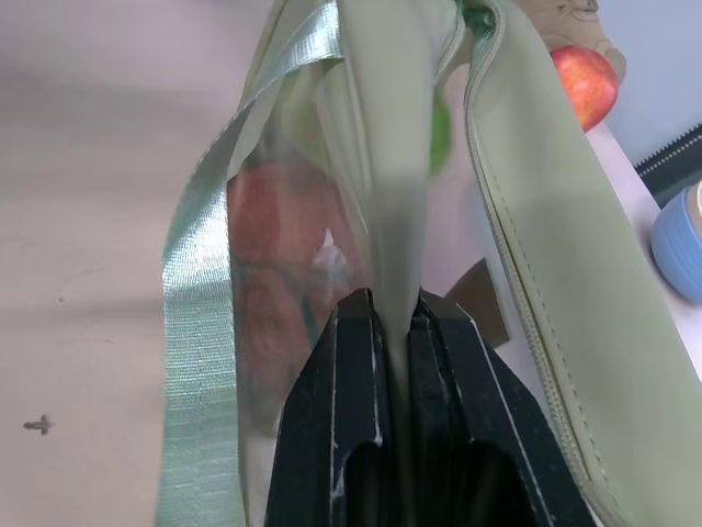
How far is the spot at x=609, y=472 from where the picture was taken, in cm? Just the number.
8.7
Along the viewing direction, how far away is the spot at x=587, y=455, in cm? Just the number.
8.8
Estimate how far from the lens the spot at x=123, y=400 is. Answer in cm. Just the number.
16.9
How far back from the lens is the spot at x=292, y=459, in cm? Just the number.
5.7
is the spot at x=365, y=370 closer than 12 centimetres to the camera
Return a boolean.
True
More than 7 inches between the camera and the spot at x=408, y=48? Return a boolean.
False
